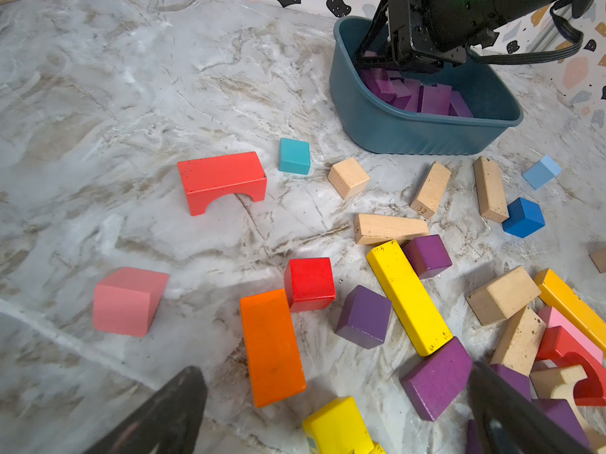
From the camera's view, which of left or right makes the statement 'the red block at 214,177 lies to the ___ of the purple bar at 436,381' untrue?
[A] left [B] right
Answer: [B] right
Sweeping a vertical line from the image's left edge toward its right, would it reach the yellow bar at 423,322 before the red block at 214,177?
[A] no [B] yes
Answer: [A] no
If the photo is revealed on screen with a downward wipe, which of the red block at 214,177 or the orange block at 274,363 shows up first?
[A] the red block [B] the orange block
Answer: [A] the red block
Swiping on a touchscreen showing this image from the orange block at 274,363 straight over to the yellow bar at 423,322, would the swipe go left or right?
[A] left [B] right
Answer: [B] right
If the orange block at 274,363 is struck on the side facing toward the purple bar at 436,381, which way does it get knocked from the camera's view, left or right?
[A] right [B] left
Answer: [B] left
